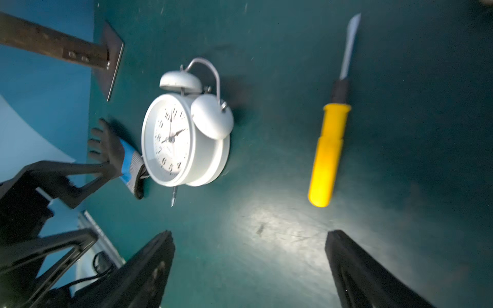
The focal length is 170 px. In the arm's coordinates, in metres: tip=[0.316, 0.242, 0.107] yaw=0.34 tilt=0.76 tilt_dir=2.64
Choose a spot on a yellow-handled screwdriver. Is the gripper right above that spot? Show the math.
Yellow-handled screwdriver: pixel (328, 154)
Where the gripper would land: (296, 207)
Offset right in the image: about 0.033 m
Offset up in the image: about 0.049 m
Image right, in the arm's axes = (cos(yaw), sin(yaw)) = (cos(0.34), sin(0.34)) = (0.943, 0.333)
Image up, in the arm's axes = (-sin(yaw), cos(yaw)) = (-0.333, 0.943)
Move = offset right * image right + offset up * image up = 0.033 * (0.943, 0.333) + 0.049 * (-0.333, 0.943) = (0.015, 0.057) m
Target = tip + move = (0.316, 0.242) + (0.015, 0.057) = (0.331, 0.299) m
Length of the move = sqrt(0.015^2 + 0.057^2) = 0.059 m
Lined up (within 0.02 m)? 0.059 >= 0.02, so no
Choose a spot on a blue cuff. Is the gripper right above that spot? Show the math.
Blue cuff: pixel (128, 160)
Where the gripper would land: (296, 207)
Offset right in the image: about -0.328 m
Offset up in the image: about 0.043 m
Image right, in the arm's axes = (cos(yaw), sin(yaw)) = (cos(0.34), sin(0.34)) = (0.943, 0.333)
Image up, in the arm's axes = (-sin(yaw), cos(yaw)) = (-0.333, 0.943)
Move = offset right * image right + offset up * image up = -0.328 * (0.943, 0.333) + 0.043 * (-0.333, 0.943) = (-0.324, -0.069) m
Target = tip + move = (0.316, 0.242) + (-0.324, -0.069) = (-0.008, 0.173) m
Length of the move = sqrt((-0.324)^2 + (-0.069)^2) = 0.331 m
Lined up (within 0.02 m)? 0.331 >= 0.02, so no
